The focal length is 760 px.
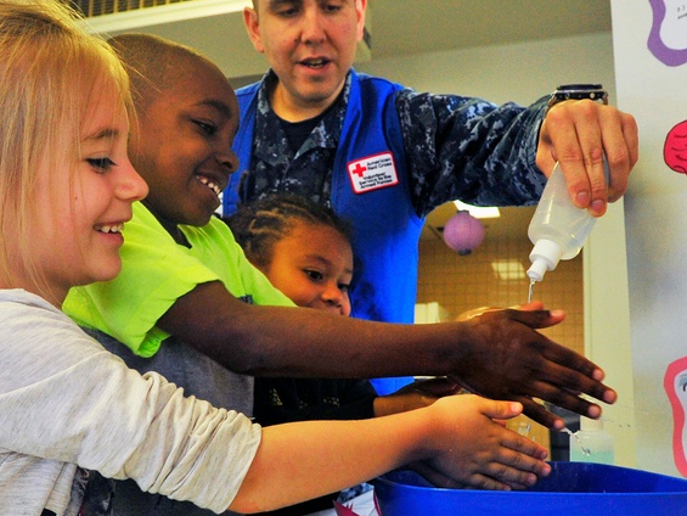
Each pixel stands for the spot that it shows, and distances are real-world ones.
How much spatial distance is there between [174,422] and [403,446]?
192mm

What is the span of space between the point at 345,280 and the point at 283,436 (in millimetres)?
658

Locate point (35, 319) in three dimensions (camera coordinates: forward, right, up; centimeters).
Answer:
(56, -23, -5)

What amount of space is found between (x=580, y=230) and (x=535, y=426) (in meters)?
0.23

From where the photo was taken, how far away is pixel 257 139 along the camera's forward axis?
1402 mm

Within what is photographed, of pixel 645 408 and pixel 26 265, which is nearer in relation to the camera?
pixel 26 265

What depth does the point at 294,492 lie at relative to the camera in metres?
0.58

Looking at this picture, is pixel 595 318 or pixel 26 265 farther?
pixel 595 318

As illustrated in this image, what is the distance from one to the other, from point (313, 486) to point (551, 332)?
12.5ft

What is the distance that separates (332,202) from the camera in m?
1.34

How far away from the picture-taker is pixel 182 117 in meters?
0.87

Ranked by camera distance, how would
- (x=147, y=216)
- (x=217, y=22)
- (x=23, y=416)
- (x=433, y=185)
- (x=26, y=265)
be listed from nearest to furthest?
1. (x=23, y=416)
2. (x=26, y=265)
3. (x=147, y=216)
4. (x=433, y=185)
5. (x=217, y=22)

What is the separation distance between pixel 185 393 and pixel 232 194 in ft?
2.14

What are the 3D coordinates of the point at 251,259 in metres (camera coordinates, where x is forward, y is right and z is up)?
(1.19, -0.14, 0.00)

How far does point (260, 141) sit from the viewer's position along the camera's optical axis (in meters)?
1.40

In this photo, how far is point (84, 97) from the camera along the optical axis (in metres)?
0.70

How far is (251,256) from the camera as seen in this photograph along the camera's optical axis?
46.7 inches

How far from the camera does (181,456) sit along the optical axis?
1.75ft

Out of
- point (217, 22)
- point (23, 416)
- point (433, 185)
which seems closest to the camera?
point (23, 416)

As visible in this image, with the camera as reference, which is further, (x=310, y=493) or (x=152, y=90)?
(x=152, y=90)

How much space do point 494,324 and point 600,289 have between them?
8.60ft

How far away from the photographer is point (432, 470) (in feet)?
2.15

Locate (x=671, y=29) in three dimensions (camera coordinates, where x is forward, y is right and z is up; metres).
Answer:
(0.97, 0.40, 0.28)
